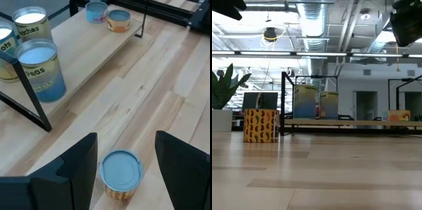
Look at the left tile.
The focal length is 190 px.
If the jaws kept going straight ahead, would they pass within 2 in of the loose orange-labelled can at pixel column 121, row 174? No
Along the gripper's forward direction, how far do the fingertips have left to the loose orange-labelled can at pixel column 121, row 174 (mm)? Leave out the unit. 136
